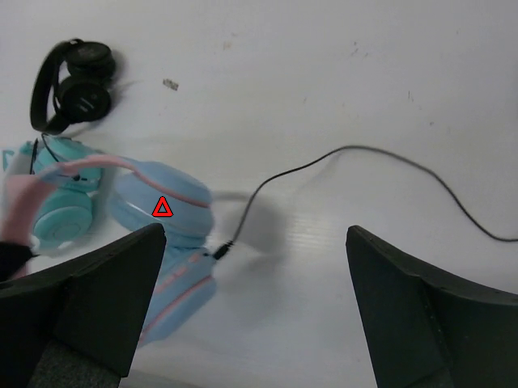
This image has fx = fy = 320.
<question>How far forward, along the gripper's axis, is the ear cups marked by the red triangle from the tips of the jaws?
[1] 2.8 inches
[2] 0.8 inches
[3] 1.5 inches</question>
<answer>1</answer>
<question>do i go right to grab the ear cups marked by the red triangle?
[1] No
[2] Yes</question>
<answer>1</answer>
